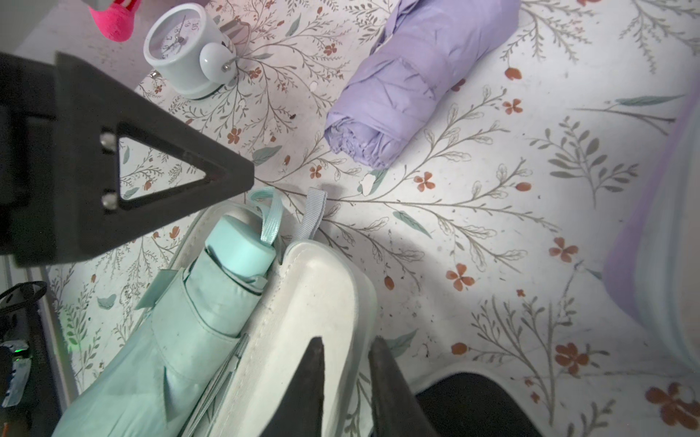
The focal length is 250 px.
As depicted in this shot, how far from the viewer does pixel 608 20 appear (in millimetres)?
166

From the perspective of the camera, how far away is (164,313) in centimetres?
15.3

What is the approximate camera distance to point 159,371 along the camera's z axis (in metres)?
0.139

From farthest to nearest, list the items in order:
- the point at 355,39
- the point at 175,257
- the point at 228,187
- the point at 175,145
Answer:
the point at 355,39
the point at 175,257
the point at 228,187
the point at 175,145

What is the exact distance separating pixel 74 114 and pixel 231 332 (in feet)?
0.400

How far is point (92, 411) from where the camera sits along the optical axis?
13.1 cm

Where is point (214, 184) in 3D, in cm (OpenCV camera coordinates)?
(-6.8, -1.4, 12.6)

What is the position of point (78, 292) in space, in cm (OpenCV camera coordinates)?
(-28.1, 7.7, 25.5)

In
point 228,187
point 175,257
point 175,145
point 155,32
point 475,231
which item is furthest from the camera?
point 155,32

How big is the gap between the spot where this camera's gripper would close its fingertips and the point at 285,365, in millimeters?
84

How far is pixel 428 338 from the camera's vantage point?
14.1cm

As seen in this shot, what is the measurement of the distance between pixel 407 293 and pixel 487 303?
4.4 cm

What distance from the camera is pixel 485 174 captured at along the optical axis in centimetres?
16.0

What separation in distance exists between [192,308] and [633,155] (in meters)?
0.269

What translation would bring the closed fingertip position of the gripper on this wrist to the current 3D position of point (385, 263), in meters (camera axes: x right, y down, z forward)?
(0.025, -0.020, 0.068)

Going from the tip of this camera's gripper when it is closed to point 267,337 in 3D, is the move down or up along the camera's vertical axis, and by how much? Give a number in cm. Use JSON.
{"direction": "down", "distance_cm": 2.6}

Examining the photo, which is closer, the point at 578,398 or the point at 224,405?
the point at 578,398

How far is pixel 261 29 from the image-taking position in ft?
0.978

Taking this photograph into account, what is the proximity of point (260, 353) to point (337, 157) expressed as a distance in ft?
0.474

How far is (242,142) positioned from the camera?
24.6 centimetres

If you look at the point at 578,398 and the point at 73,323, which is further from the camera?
the point at 73,323

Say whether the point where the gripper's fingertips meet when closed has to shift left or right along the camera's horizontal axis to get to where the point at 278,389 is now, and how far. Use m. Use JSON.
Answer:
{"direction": "left", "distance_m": 0.044}

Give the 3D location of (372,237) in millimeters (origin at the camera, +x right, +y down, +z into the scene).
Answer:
(18, 15, 171)

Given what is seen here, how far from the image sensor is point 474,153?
0.167 meters

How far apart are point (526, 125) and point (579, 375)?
0.442ft

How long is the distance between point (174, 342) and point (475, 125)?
233mm
